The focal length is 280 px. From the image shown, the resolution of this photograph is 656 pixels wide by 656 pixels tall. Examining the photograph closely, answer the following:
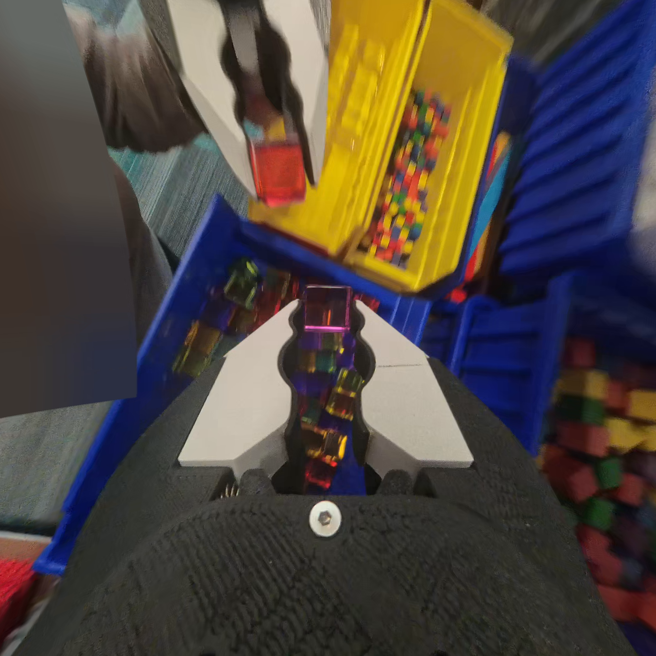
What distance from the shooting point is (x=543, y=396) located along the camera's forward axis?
189 mm

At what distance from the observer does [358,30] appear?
33.6cm

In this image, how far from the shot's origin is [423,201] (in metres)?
0.37

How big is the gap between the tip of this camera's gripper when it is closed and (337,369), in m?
0.18

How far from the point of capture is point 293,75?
13.9 centimetres

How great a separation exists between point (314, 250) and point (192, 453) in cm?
26.9

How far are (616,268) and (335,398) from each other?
254 mm

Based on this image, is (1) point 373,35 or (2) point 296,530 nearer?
(2) point 296,530

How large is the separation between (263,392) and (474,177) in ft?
1.10

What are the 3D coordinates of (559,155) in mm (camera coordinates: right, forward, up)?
(211, 251, 157)

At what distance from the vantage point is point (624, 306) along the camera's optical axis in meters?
0.21

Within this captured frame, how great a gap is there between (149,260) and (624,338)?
0.57 m

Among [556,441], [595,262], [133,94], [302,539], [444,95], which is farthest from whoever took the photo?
[444,95]

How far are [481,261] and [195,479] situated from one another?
413 mm

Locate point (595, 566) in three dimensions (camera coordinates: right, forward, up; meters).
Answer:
(0.241, 0.248, -0.215)

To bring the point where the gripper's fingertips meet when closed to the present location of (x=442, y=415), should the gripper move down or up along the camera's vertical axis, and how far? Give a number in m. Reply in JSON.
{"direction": "down", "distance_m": 0.037}

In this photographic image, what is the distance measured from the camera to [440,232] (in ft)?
1.05

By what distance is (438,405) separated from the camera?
77mm

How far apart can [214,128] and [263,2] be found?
2.64 inches

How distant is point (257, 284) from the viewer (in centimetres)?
28.5

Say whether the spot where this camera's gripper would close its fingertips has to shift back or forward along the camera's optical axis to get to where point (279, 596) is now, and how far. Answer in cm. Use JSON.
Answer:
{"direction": "back", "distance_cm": 11.2}

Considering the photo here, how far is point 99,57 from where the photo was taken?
0.29 meters

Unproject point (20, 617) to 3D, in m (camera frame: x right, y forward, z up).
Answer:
(-1.120, 1.002, -1.055)

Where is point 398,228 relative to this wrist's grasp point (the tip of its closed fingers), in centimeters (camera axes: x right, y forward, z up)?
(9.2, 20.2, 11.5)

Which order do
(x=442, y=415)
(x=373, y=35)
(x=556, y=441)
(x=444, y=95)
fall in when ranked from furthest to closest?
(x=444, y=95) → (x=373, y=35) → (x=556, y=441) → (x=442, y=415)

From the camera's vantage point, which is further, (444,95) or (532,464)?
(444,95)
